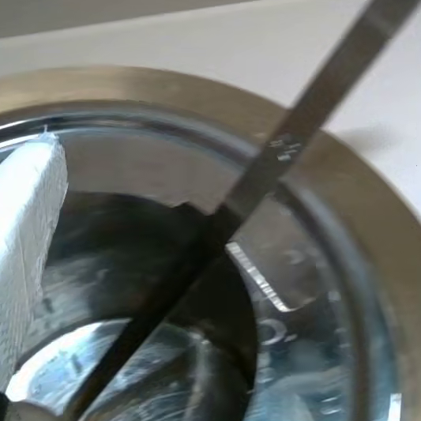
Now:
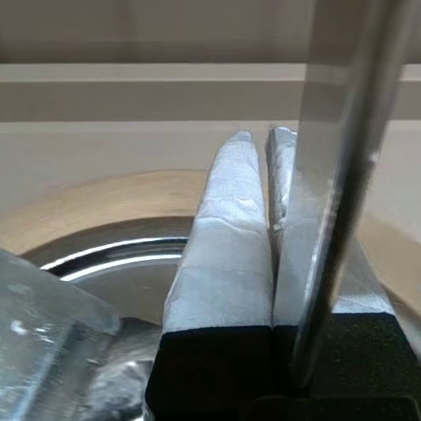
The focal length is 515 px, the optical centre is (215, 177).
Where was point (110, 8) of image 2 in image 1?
out of view
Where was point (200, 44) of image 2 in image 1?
out of view
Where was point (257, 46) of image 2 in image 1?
out of view
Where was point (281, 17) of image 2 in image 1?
out of view
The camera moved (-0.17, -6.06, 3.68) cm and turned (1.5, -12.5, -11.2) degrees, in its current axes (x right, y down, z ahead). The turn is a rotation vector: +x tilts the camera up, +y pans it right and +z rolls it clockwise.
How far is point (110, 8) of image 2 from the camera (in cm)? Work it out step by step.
In image 1: out of view, so can't triangulate
Depth ≈ 26.5 cm
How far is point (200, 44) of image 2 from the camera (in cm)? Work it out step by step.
In image 1: out of view, so can't triangulate
Depth ≈ 28.3 cm
